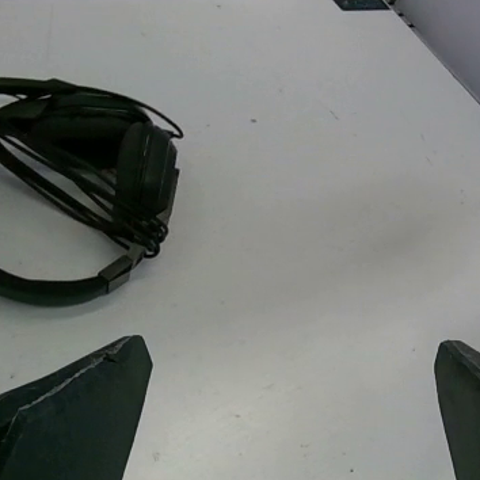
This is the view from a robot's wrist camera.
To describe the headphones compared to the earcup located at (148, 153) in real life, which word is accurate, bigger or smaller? bigger
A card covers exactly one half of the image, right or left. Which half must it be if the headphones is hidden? left
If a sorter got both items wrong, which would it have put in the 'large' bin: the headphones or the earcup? the earcup
